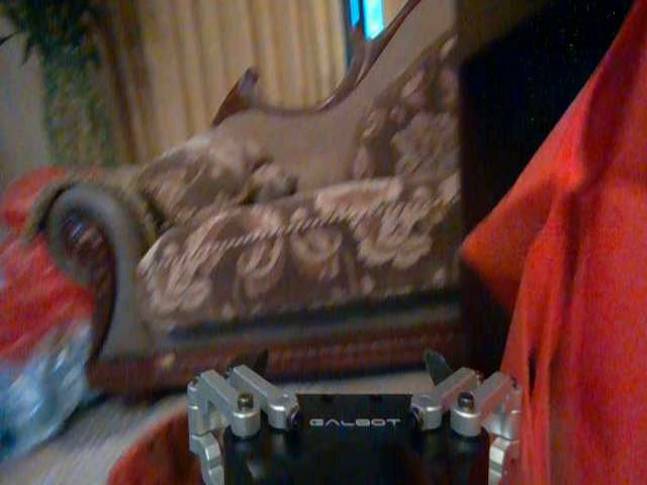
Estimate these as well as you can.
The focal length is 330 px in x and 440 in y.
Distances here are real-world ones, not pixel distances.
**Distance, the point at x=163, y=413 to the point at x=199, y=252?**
485 mm

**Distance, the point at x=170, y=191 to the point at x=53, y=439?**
736 mm

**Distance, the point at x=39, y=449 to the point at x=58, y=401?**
113 mm

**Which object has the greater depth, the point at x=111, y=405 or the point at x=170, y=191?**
the point at x=111, y=405

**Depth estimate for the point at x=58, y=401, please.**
1081 mm

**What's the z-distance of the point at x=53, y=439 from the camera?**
1084 mm

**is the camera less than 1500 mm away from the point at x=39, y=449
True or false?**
true

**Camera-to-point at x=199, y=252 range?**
927 mm

